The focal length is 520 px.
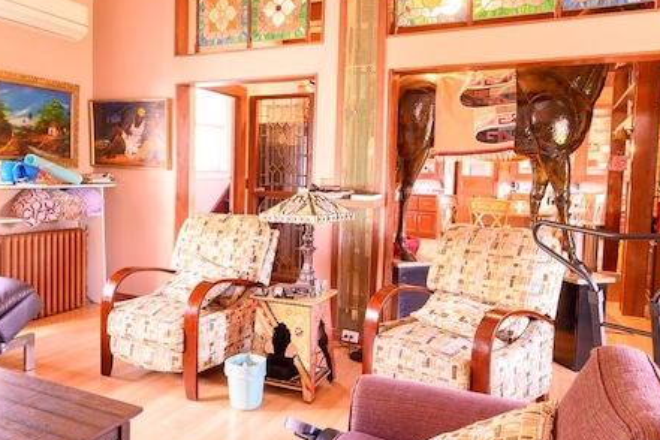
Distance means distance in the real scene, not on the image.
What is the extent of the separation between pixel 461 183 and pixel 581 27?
237 inches

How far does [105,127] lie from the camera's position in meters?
4.85

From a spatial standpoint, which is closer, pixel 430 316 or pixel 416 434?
pixel 416 434

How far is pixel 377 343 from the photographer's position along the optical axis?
277 centimetres

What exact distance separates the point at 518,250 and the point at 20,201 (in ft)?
12.5

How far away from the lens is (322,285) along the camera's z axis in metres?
3.29

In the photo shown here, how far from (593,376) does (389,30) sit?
306 centimetres

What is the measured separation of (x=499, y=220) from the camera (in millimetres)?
7845

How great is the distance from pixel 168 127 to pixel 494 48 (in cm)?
278

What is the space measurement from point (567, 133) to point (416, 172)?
120 cm

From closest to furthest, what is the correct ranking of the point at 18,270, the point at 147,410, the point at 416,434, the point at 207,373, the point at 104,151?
the point at 416,434, the point at 147,410, the point at 207,373, the point at 18,270, the point at 104,151

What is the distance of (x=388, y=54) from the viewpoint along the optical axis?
12.3 feet

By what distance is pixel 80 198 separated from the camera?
4462 millimetres

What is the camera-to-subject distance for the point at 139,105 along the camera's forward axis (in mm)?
4651

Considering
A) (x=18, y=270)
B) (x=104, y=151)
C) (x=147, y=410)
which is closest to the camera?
(x=147, y=410)

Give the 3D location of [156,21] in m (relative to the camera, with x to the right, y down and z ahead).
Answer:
(-1.58, -1.81, 4.56)

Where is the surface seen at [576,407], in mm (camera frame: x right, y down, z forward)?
(553, 422, 1230)

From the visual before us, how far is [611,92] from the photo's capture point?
653 centimetres

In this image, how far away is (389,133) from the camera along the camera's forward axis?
12.5 ft

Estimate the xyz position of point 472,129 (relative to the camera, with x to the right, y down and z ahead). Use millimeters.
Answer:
(1115, -720, 4166)

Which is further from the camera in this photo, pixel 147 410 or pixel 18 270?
pixel 18 270

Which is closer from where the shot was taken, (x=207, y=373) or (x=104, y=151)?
(x=207, y=373)

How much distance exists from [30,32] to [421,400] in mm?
4415
